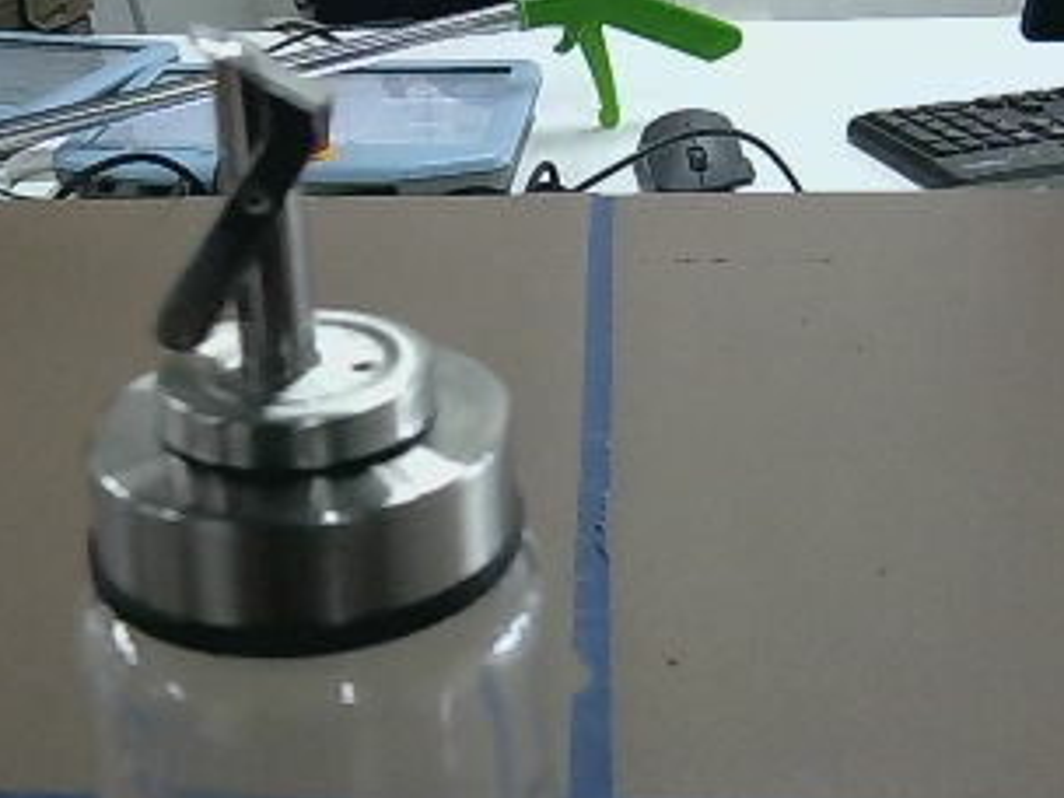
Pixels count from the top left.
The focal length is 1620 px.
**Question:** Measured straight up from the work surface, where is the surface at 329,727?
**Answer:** 5.7 in

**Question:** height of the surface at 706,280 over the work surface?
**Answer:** 0.0 in

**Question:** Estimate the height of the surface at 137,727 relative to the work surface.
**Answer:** 5.6 in

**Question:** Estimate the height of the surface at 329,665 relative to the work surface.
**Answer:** 6.0 in

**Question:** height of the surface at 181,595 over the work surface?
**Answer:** 6.3 in

